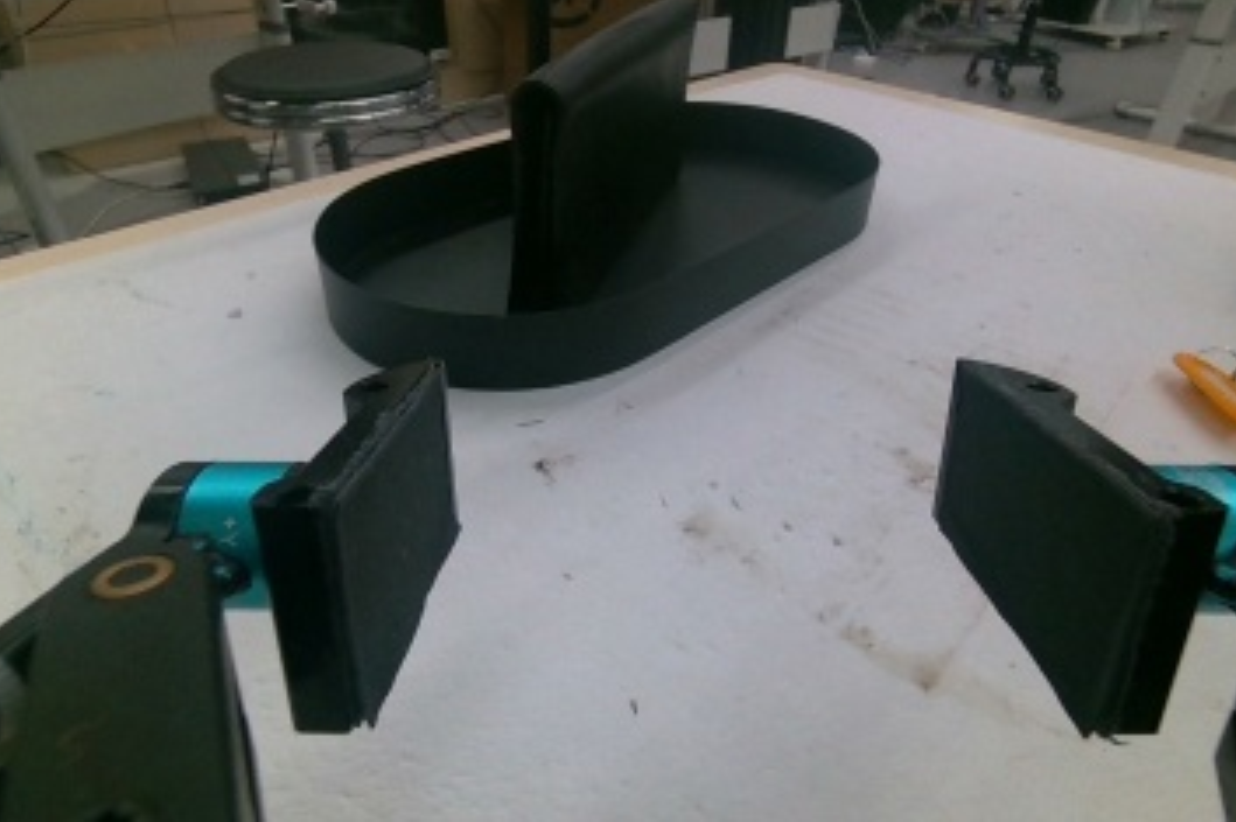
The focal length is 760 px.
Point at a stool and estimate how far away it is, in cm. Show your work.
Location: (323, 85)
Endpoints: (218, 104), (432, 104)
Size in the image = 432 - 218 = 214 px
Real size ≈ 28.1 cm
Depth = focal length × real size / size in the image = 760 × 28.1 / 214 = 99.8 cm
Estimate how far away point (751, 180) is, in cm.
43.6
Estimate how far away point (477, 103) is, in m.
2.725
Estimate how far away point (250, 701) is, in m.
0.166
